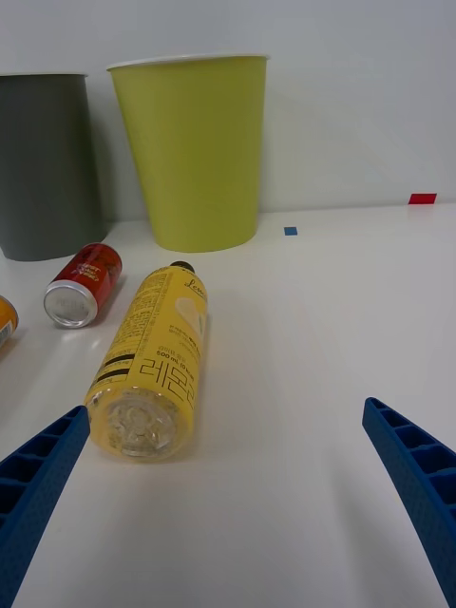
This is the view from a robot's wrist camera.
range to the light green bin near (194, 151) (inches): 18
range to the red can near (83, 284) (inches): 14
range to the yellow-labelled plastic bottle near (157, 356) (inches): 9
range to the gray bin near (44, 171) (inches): 19
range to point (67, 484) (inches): 9
